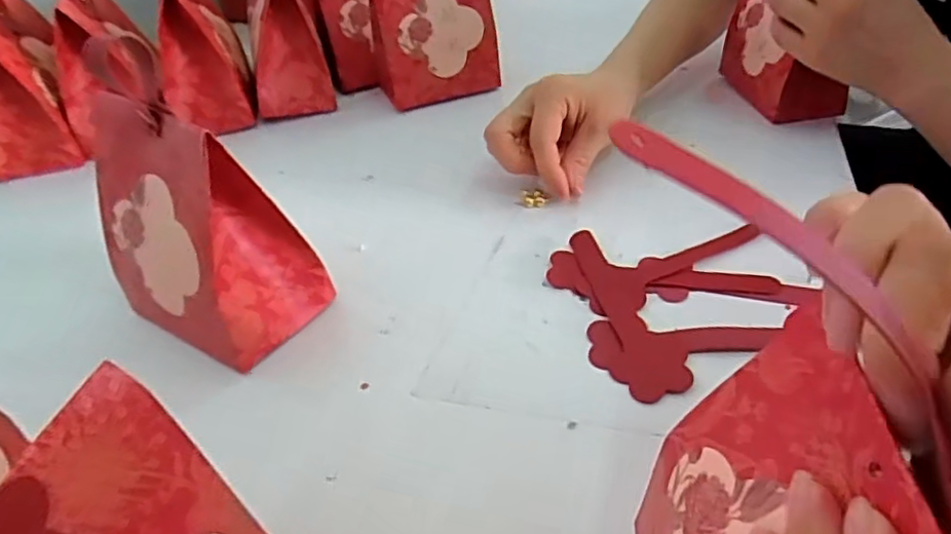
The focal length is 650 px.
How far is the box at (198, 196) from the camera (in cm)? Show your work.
Edge pixels: (85, 47), (312, 321)
Physical size ≈ 18.6 cm
Size in the image = √((312 - 85)² + (321 - 47)²) = 356 px
Distance from the camera = focal length · physical size / size in the image = 650 · 18.6 / 356 = 34.0 cm
